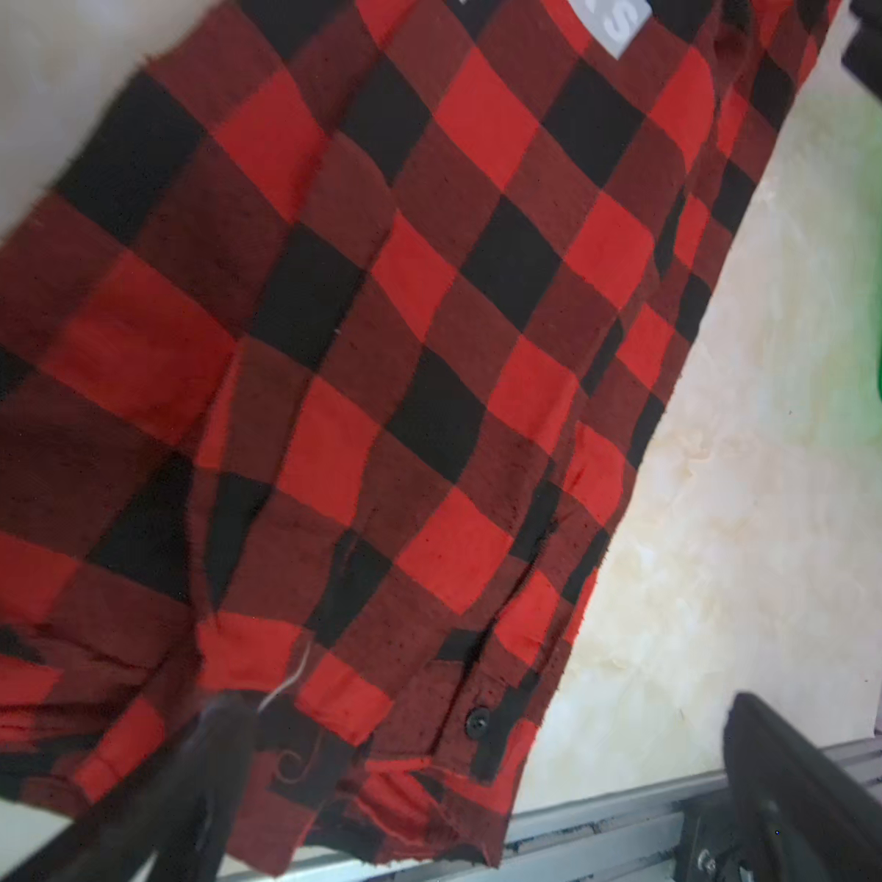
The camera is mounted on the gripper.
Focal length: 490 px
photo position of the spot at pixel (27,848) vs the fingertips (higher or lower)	lower
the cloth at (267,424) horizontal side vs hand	left
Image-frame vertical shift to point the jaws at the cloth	up
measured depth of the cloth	163mm
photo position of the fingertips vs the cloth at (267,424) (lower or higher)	lower
